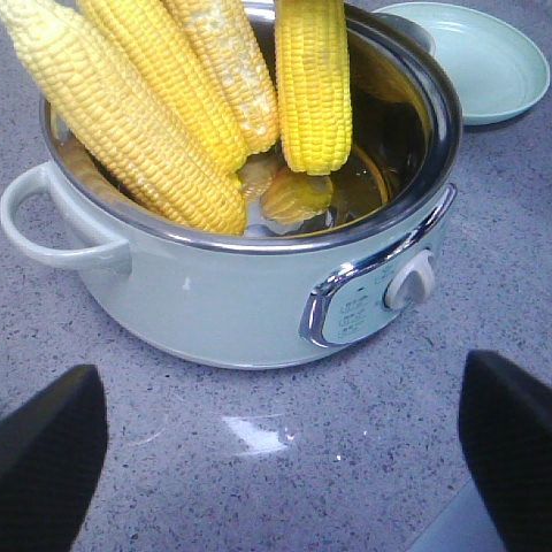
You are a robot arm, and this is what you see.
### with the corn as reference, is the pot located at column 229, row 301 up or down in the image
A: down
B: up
A

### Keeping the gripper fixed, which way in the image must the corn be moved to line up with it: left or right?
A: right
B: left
A

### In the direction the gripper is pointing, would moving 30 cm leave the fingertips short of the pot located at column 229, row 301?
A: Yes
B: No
B

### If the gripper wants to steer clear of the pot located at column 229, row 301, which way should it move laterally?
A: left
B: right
B

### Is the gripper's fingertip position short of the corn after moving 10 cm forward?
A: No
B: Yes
B

